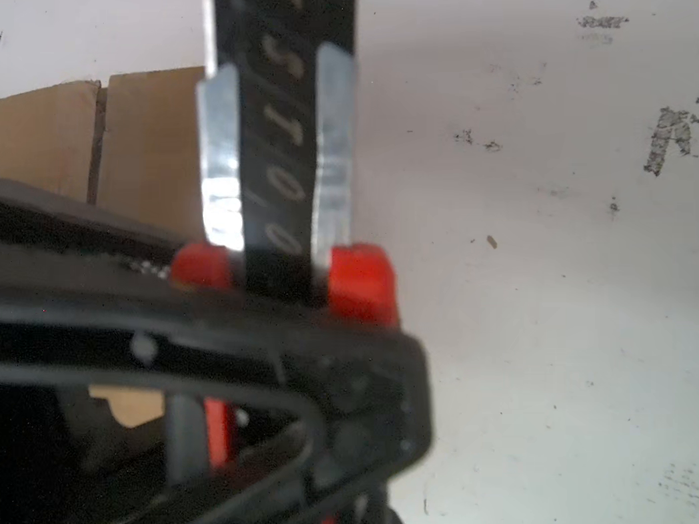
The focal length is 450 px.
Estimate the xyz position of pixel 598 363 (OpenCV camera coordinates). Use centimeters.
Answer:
(15.0, 5.9, 30.0)

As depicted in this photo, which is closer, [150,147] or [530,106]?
[150,147]

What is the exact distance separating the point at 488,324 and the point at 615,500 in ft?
0.376

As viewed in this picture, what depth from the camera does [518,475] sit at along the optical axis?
289mm

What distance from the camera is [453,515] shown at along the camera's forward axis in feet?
0.940

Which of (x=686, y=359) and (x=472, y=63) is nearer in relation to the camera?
(x=686, y=359)

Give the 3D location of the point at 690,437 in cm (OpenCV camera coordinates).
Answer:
(19.3, 9.5, 28.6)

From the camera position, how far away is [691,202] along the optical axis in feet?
1.038

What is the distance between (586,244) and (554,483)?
0.142 meters

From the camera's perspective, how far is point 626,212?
0.319 meters

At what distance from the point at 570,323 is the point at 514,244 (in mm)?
58

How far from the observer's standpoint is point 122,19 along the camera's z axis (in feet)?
1.324

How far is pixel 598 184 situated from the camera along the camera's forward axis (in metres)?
0.325

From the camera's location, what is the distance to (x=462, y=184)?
0.334 m

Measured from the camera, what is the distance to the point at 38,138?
0.598ft

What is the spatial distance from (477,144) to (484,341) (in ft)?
0.430

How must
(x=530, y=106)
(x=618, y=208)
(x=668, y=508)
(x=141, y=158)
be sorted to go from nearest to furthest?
(x=141, y=158), (x=668, y=508), (x=618, y=208), (x=530, y=106)
